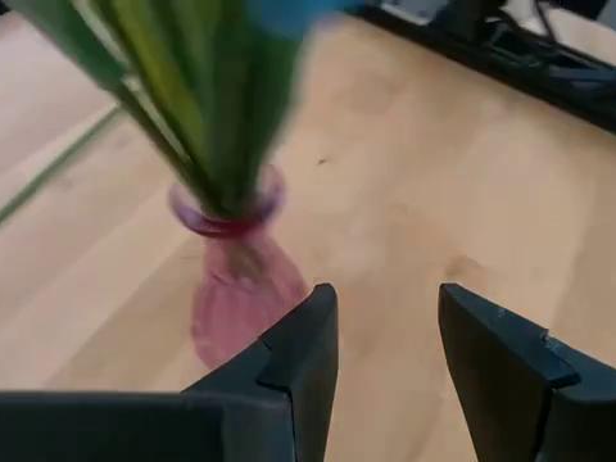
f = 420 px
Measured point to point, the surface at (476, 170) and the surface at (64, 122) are 0.334 meters apart.
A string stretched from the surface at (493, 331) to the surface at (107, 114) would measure 0.358 meters.
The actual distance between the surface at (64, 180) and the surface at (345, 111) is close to 0.226 meters.
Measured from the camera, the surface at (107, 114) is 0.352 meters away.
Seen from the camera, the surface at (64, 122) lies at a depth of 0.345 meters.
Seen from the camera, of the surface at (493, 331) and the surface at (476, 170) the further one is the surface at (476, 170).
